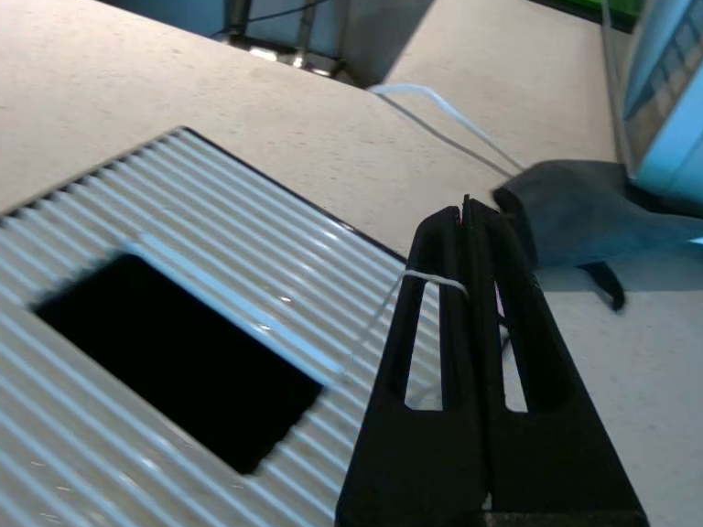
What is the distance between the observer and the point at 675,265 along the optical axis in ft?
1.414

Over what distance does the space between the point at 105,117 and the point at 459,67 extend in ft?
1.147

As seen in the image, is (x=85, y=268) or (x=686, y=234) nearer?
(x=85, y=268)

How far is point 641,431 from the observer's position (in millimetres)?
329

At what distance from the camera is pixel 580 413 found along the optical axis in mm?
76

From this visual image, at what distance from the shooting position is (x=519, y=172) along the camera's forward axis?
0.485 m

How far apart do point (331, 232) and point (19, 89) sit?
14.84 inches

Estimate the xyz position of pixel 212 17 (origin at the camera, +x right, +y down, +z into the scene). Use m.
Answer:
(-0.386, -0.694, 1.679)

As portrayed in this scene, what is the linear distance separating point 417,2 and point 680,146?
123.8cm

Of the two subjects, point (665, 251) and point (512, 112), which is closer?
point (665, 251)

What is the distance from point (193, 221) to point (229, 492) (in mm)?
82

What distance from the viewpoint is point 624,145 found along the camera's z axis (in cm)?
48.9

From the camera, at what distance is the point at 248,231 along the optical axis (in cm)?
17.9

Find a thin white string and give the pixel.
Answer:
[442, 281]

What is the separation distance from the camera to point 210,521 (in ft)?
0.397

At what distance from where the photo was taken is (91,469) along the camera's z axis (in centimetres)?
12.5

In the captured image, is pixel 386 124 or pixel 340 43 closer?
pixel 386 124

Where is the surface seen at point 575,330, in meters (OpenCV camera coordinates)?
(0.147, 0.044, 0.375)
